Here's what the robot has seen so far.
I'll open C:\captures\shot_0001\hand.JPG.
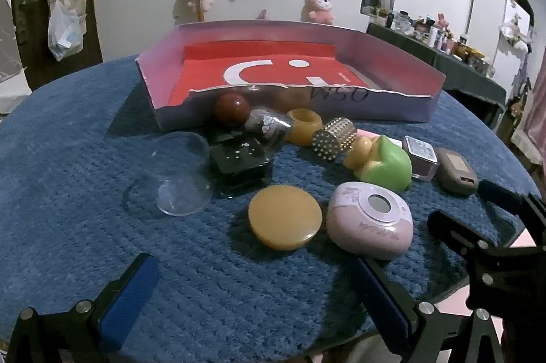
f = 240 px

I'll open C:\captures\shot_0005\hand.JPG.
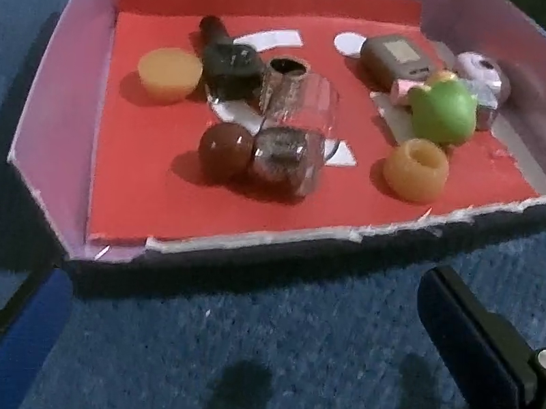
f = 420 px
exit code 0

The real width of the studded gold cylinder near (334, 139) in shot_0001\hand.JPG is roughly 24mm.
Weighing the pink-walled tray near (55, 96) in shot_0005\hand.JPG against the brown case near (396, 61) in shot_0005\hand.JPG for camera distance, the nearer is the pink-walled tray.
